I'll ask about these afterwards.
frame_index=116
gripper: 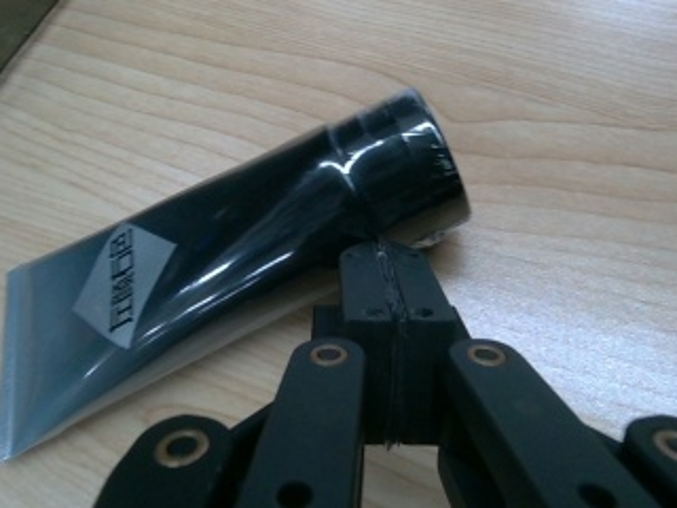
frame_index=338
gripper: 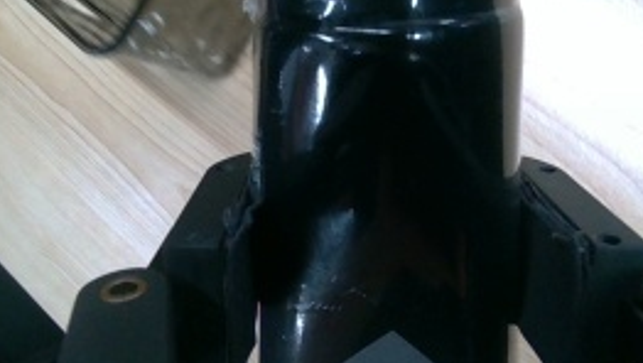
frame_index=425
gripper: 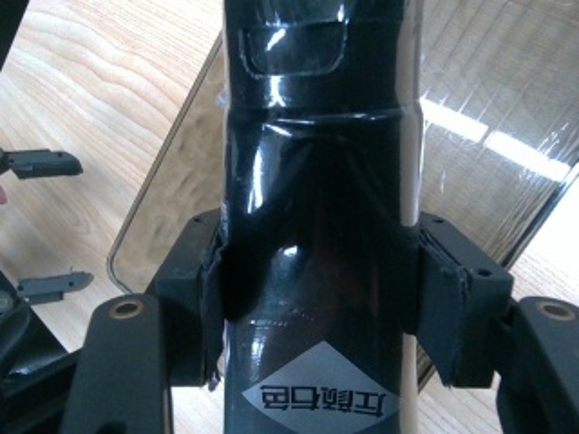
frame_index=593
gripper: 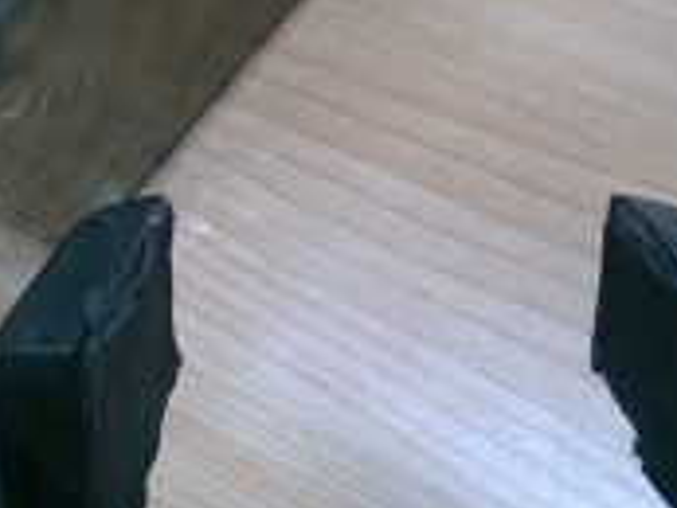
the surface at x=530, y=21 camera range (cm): 22.6
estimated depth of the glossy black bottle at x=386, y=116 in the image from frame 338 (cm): 7.3
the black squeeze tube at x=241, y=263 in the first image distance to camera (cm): 11.6
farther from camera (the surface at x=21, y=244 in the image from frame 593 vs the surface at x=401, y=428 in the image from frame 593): surface at x=21, y=244 in the image from frame 593
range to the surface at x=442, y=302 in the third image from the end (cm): 7.8
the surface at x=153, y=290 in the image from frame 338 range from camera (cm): 6.8
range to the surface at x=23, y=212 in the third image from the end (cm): 27.6
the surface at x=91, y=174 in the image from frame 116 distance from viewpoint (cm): 16.9
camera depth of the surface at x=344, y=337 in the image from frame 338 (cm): 8.0
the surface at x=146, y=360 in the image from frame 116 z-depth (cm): 12.0
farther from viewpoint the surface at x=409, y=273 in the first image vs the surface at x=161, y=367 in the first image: surface at x=161, y=367 in the first image
